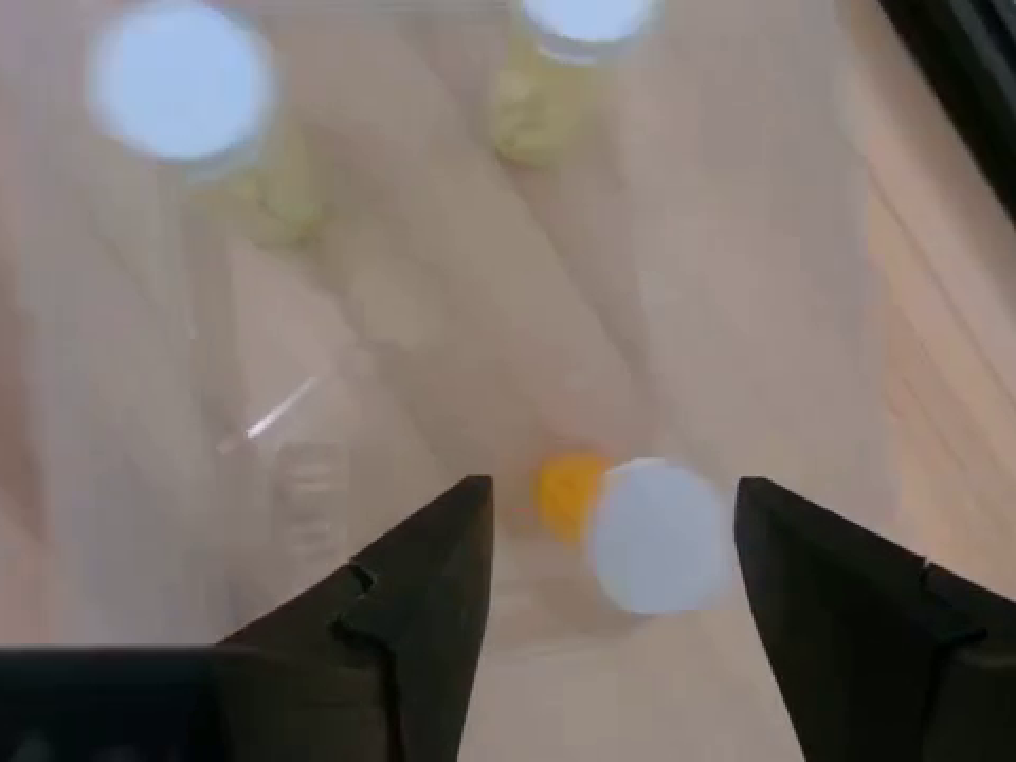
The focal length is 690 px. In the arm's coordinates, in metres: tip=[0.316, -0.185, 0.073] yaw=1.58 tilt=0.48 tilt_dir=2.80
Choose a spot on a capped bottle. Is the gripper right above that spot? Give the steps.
Capped bottle: at (631, 528)
Spot straight below the gripper: (559, 481)
Gap right in the image ~ 0.001 m
Gap up in the image ~ -0.005 m
Image right, in the arm's axes = (cos(yaw), sin(yaw)) = (cos(1.58), sin(1.58)) = (-0.009, 1.000)
Image up, in the arm's axes = (-sin(yaw), cos(yaw)) = (-1.000, -0.009)
Move = gap right * image right + gap up * image up = 0.001 * (-0.009, 1.000) + (-0.005) * (-1.000, -0.009) = (0.005, 0.001) m
Target = tip + move = (0.316, -0.185) + (0.005, 0.001) = (0.321, -0.184) m
Distance to move = sqrt(0.005**2 + 0.001**2) = 0.005 m
Lined up (within 0.02 m)? 0.005 < 0.02, so yes
